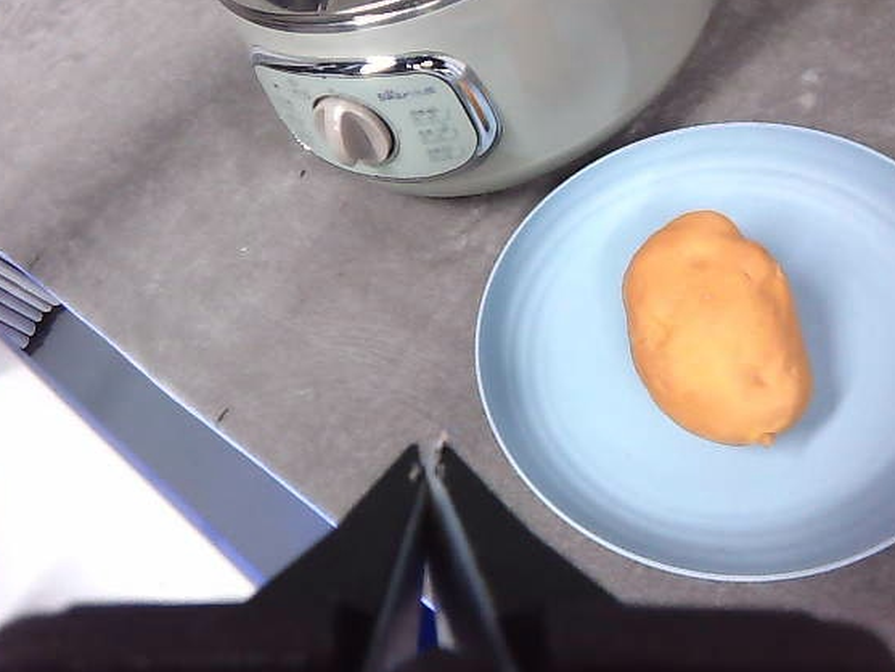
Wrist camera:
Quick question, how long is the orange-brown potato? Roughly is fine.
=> Roughly 9 cm.
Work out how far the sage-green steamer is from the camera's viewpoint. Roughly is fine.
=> Roughly 30 cm.
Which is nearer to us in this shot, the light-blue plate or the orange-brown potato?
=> The orange-brown potato.
